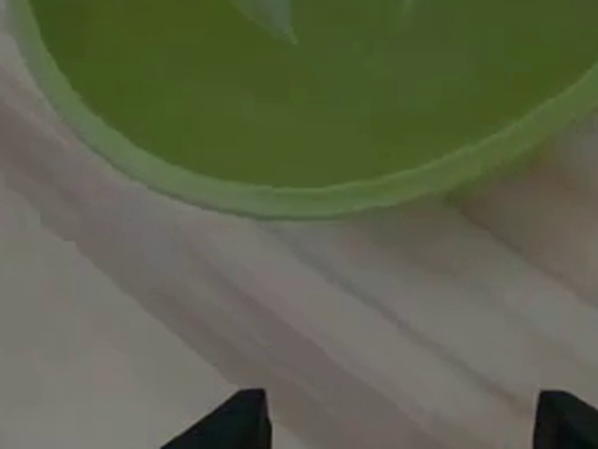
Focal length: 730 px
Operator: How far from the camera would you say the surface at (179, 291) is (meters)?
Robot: 0.259 meters
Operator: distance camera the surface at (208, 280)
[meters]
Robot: 0.255 meters
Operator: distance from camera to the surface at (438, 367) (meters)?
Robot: 0.220 meters
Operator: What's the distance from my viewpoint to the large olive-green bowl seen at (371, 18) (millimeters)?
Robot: 238 millimeters
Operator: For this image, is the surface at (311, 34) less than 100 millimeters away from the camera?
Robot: no
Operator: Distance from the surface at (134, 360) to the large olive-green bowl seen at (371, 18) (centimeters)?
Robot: 14.3 centimeters
